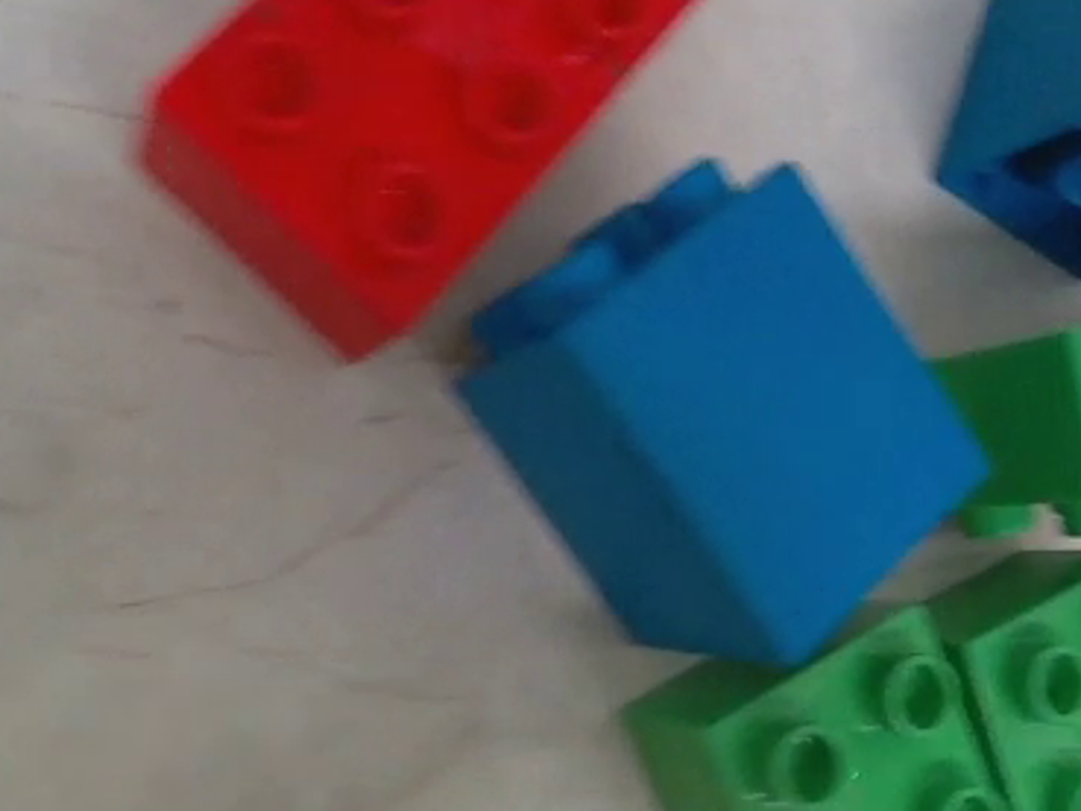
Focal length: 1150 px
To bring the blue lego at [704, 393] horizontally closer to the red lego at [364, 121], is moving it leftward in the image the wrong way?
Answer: No.
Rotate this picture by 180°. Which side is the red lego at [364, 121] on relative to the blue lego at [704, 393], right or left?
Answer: Right.
